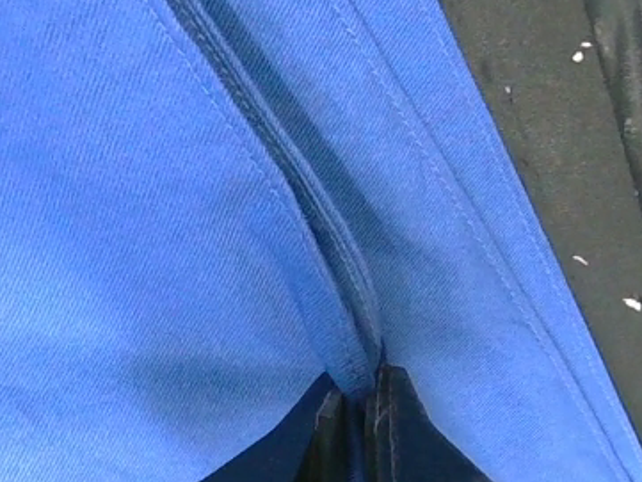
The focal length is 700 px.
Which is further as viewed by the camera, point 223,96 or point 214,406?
point 214,406

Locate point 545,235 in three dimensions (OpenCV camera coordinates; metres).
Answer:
(0.047, -0.001, 0.144)

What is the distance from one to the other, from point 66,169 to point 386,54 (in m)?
0.062

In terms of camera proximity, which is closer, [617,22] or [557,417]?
[617,22]

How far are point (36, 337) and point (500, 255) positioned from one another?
9.6cm

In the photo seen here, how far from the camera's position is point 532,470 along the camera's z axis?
0.539 feet

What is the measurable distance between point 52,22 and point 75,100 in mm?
13

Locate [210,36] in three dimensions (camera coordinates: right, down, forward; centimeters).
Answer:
(-1.9, -3.5, 12.7)

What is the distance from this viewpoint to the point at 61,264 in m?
0.139

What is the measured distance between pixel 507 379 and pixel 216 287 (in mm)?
68

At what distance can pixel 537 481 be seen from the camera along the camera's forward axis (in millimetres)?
166

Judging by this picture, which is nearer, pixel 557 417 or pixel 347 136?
pixel 347 136

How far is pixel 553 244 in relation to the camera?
5.69 inches

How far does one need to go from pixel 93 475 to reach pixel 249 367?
0.043m

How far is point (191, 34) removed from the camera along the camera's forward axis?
12.6 cm

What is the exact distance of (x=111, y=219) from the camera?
0.446 feet

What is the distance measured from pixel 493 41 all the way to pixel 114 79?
6.8cm

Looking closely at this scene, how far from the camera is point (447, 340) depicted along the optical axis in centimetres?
14.9

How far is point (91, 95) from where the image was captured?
12.8cm

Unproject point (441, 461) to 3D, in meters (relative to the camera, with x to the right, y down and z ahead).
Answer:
(0.016, 0.029, 0.089)

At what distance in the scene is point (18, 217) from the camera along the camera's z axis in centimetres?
13.5
